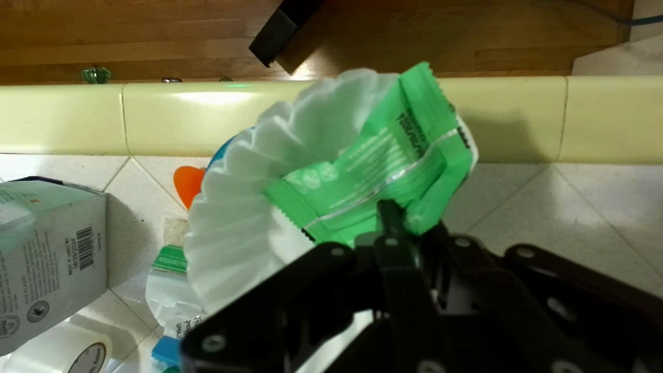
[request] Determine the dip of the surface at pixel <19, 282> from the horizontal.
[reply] 81 degrees.
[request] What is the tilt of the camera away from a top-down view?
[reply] 17 degrees.
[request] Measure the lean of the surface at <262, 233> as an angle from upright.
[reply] 41 degrees.
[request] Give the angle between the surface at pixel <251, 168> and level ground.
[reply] 40 degrees.
